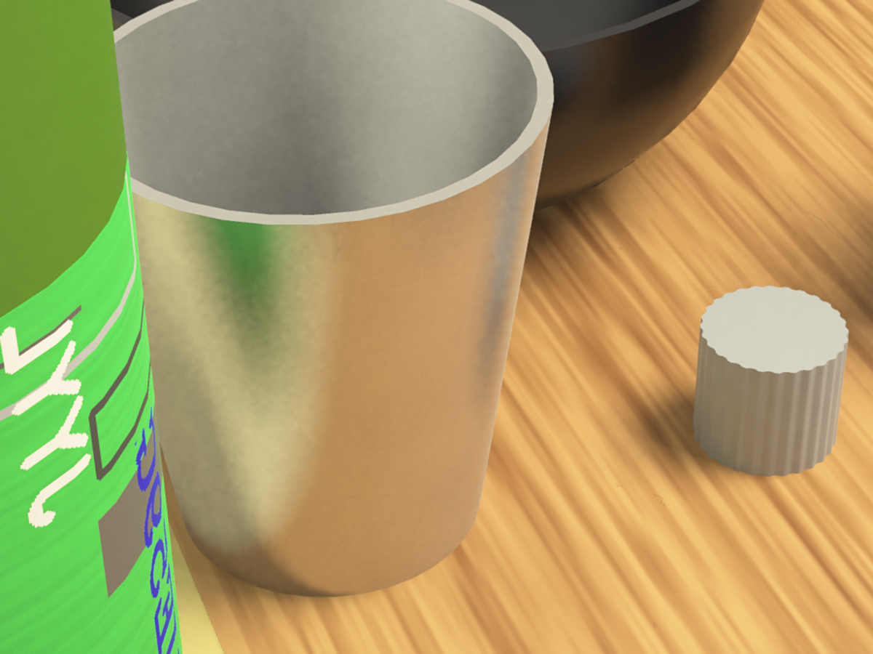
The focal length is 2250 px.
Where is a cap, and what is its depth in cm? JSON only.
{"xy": [769, 380], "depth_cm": 46.5}
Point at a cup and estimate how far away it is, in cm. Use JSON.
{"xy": [333, 317], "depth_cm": 39.7}
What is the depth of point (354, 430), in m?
0.418
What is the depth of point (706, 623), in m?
0.444
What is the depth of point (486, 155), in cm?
44.9
